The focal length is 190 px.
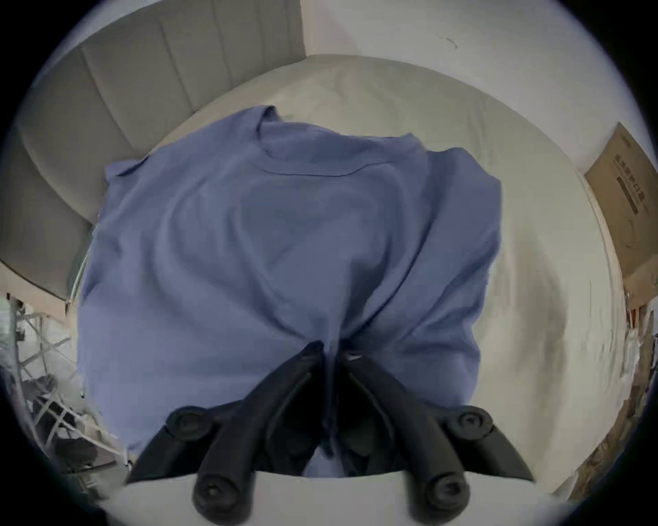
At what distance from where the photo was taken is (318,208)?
155 mm

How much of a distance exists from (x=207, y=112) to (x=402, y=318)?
475 mm

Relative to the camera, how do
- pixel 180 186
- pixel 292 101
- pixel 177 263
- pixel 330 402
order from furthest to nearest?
pixel 292 101 > pixel 180 186 > pixel 177 263 > pixel 330 402

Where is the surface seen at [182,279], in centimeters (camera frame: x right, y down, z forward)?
(-12.7, 1.4, 13.8)

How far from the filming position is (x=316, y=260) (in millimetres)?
138

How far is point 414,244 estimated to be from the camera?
0.437 ft

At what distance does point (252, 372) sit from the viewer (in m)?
0.123

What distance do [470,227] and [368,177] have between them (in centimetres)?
9.7

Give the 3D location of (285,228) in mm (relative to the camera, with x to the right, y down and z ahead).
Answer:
(-35, -28, 151)

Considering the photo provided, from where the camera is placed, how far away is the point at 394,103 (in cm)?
22.7

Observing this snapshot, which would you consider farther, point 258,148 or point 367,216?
point 258,148

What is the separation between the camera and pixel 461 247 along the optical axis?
0.416 ft

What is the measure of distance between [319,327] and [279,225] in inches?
3.37

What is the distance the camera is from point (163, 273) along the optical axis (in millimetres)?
142

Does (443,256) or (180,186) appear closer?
(443,256)

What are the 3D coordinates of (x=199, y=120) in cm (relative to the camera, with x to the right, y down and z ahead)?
(-25.0, -27.7, 25.1)

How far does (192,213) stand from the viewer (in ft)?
0.523

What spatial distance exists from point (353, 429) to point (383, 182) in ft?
0.579

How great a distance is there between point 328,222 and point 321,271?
0.041 m

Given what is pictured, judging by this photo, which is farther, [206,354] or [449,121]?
[449,121]

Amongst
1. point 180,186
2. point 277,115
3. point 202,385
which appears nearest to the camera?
point 202,385

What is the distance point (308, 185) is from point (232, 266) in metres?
0.096

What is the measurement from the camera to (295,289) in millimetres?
133
